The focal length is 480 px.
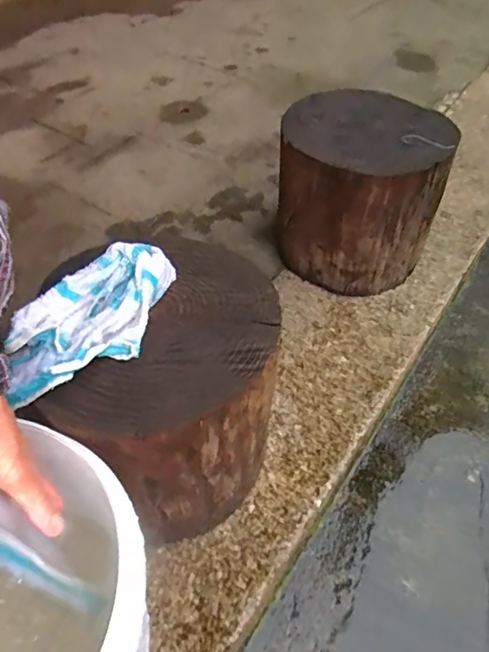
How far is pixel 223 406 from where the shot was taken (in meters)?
0.419

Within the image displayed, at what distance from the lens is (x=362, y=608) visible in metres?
0.624

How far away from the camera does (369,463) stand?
2.479 feet

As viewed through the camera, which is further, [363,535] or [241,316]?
[363,535]

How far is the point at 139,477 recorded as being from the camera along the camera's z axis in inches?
17.60

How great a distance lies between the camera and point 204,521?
57.3 cm

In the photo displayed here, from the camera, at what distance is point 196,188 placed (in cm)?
110.8

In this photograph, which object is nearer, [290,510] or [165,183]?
[290,510]

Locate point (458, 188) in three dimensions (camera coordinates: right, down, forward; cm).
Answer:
(48.5, -31.2, 110.1)

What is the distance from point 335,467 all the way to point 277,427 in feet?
0.313

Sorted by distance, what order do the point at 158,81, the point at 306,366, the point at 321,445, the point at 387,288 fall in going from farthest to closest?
1. the point at 158,81
2. the point at 387,288
3. the point at 306,366
4. the point at 321,445

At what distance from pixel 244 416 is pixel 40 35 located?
76.74 inches

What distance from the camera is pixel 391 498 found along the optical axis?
721 millimetres

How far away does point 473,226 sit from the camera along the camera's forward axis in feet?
3.382

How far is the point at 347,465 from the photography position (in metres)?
0.660

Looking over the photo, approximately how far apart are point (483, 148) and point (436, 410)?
0.811m

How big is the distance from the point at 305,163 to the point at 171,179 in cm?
48.2

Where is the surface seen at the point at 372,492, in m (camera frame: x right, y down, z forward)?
(0.191, 0.249, 0.724)

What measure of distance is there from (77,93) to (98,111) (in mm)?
107

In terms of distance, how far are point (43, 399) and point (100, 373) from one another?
0.168ft

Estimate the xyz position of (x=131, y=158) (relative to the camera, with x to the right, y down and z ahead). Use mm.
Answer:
(-276, -413, 1190)

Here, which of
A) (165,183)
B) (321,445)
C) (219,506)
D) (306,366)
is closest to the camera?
(219,506)

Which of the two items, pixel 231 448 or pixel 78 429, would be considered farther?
pixel 231 448
